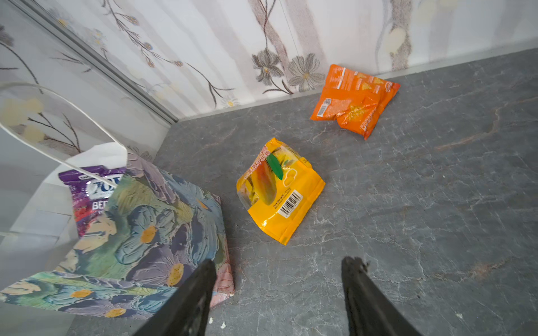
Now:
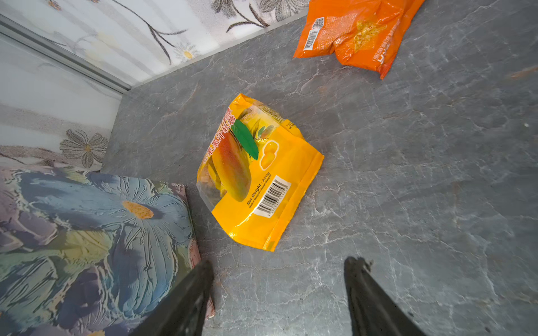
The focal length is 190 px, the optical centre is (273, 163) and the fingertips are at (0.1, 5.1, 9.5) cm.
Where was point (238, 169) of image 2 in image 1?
[268, 184]
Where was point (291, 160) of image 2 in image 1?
[304, 182]
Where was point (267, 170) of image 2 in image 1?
[288, 186]
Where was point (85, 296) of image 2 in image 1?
[181, 239]
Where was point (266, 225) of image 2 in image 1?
[283, 223]
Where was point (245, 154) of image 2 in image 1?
[274, 176]
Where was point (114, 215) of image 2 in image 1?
[192, 200]
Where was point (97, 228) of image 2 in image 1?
[188, 203]
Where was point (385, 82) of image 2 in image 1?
[367, 142]
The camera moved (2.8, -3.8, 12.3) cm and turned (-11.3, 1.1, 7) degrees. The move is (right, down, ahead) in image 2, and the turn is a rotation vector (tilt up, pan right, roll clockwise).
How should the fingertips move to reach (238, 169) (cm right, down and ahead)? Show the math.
Match in image 1: (268, 184)
Lens distortion: small
Without the rotation = (268, 184) rotated by (11.3, -1.1, -7) degrees = (265, 147)
Disparity in x = 265 − 238 = 27 px
Pixels from centre = 265 − 273 = -8 px
Depth = (focal length × move right − pixels from centre × move ahead) ÷ disparity = (190 × 2.8 − (-8) × 12.3) ÷ 27 = (532 − (-98.4)) ÷ 27 = 630.4 ÷ 27 = 23.3 cm
Right of the camera = (x − centre x) × depth ÷ focal length = (238 − 273) × 23.3 ÷ 190 = -4.3 cm
Down from the camera = (y − centre y) × depth ÷ focal length = (169 − 163) × 23.3 ÷ 190 = 0.7 cm
Offset = (right, down, depth) − fingertips = (-4.3, 0.7, 23.3) − (0.1, 5.1, 9.5) = (-4.4, -4.4, 13.8) cm
Would closing now pinch that exact spot? no
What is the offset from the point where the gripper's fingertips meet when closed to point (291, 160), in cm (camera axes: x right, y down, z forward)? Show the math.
Match in image 1: (304, 182)
Lens distortion: small, but non-square pixels can throw off triangulation
Depth by eye ≈ 20.1 cm
Right of the camera = (x − centre x) × depth ÷ focal length = (291 − 273) × 20.1 ÷ 190 = 1.9 cm
Down from the camera = (y − centre y) × depth ÷ focal length = (160 − 163) × 20.1 ÷ 190 = -0.3 cm
Offset = (right, down, depth) − fingertips = (1.9, -0.3, 20.1) − (0.1, 5.1, 9.5) = (1.8, -5.4, 10.6) cm
Would closing now pinch that exact spot? no
